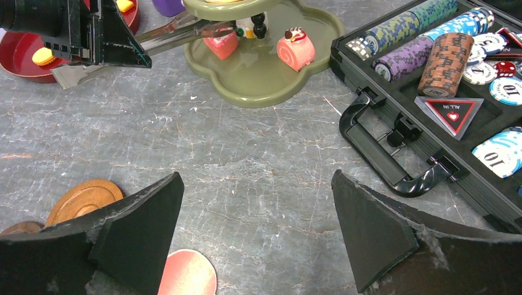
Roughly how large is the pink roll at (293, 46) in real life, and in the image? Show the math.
Real span ≈ 5.6 cm
Edges: (285, 34), (306, 65)
Span in the image = √((306 - 285)² + (65 - 34)²) = 37 px
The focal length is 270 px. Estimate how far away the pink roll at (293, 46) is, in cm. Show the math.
Depth = focal length × real span / span in the image = 270 × 5.6 / 37 = 40.9 cm
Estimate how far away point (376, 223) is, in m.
0.094
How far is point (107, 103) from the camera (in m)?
0.460
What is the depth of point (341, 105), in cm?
38.9
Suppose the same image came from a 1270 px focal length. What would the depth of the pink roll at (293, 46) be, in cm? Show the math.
Depth = focal length × real span / span in the image = 1270 × 5.6 / 37 = 192.2 cm
